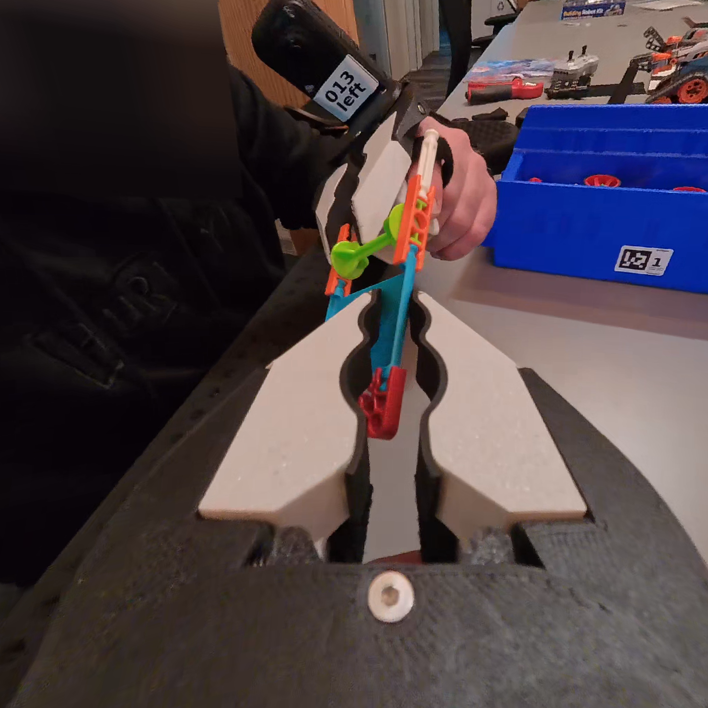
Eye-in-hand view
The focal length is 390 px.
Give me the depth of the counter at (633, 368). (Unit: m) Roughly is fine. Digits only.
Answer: 0.29
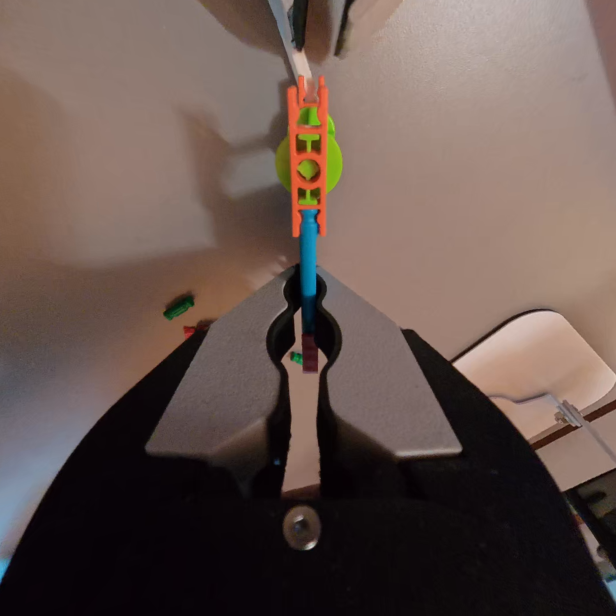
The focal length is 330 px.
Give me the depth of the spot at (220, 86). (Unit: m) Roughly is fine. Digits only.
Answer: 0.13
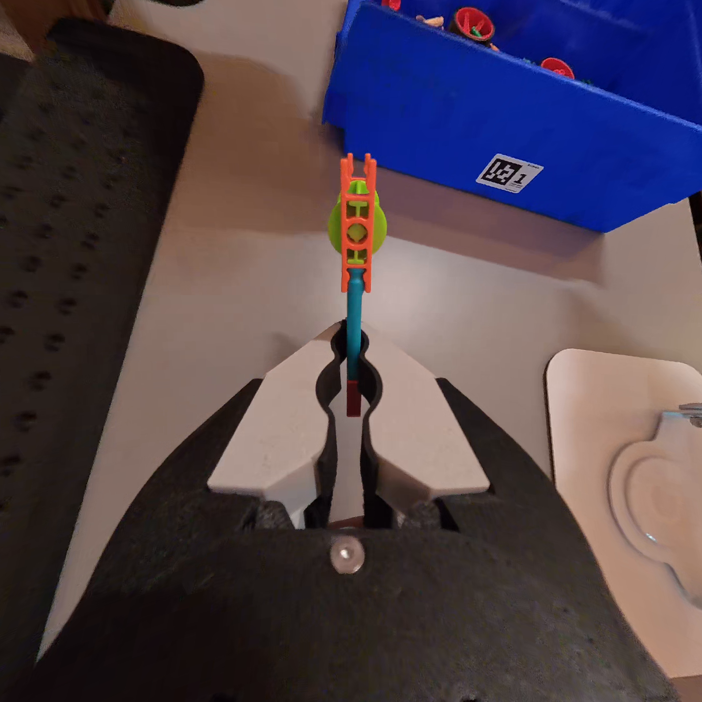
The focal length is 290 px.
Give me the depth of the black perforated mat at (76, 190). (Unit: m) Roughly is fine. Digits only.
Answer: 0.18
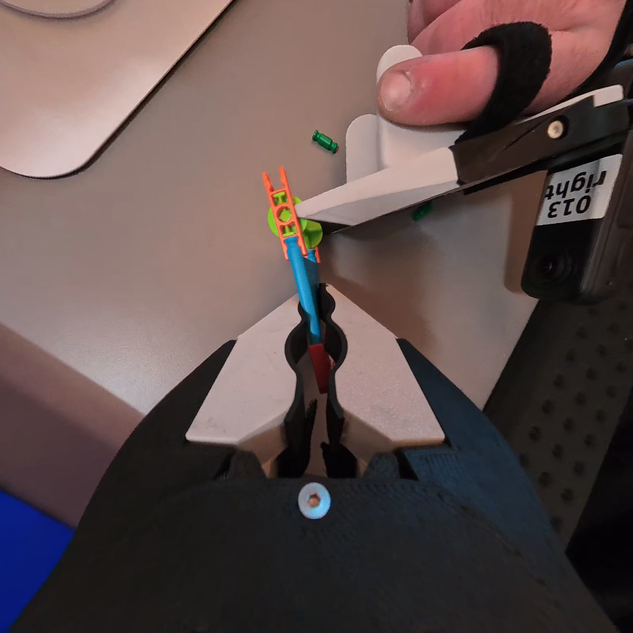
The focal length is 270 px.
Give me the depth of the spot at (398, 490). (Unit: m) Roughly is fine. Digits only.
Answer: 0.05
